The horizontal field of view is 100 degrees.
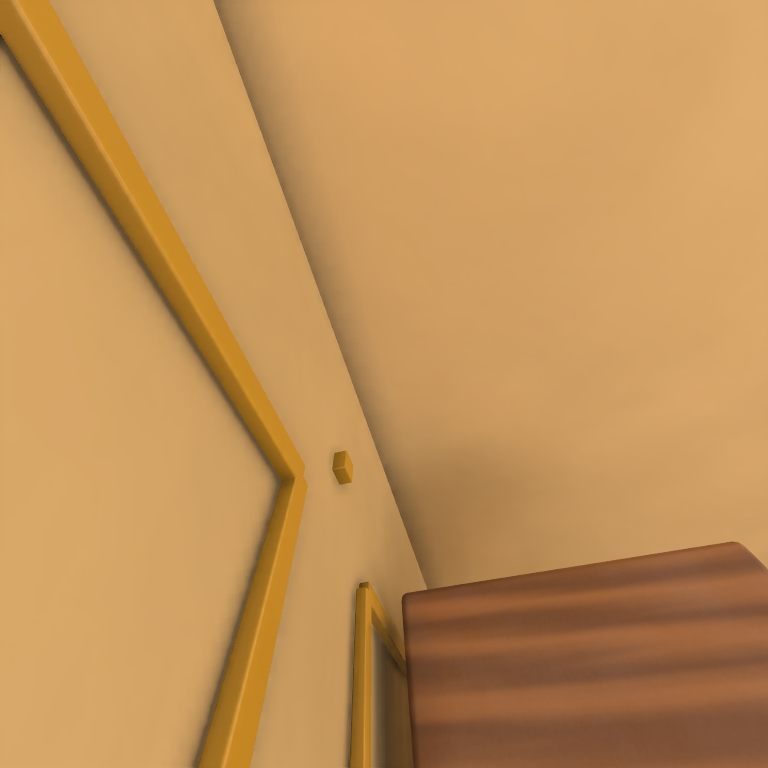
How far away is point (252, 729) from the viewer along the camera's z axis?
0.081m

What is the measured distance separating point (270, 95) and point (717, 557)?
1.442 feet

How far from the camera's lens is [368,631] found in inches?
7.27

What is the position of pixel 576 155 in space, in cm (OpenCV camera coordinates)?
(15.7, -18.6, 26.3)

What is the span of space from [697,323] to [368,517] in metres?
0.401

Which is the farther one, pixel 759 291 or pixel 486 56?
pixel 759 291

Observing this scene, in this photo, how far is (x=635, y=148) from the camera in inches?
10.29

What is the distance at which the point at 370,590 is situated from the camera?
207mm

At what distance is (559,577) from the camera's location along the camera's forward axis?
8.60 inches

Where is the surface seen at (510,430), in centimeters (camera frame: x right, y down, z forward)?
(16.5, 6.1, 42.1)

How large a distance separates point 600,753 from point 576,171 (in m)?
0.377

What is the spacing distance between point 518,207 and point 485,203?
0.098 ft

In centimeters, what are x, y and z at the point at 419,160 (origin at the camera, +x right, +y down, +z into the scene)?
(2.9, -18.1, 26.1)

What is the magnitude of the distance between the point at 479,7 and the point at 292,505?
1.081 feet

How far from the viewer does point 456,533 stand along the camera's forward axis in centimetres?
54.2

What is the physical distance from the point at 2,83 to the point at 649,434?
583mm

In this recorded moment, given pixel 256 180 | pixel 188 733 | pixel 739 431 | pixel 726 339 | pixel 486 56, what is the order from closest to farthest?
pixel 188 733 → pixel 256 180 → pixel 486 56 → pixel 726 339 → pixel 739 431

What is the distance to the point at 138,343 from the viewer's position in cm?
8.3

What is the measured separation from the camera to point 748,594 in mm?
188

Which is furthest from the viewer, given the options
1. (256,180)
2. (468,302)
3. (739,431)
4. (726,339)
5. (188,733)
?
(739,431)

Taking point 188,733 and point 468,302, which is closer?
point 188,733

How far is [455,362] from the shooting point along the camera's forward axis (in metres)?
0.364

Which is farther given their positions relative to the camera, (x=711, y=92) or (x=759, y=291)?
(x=759, y=291)
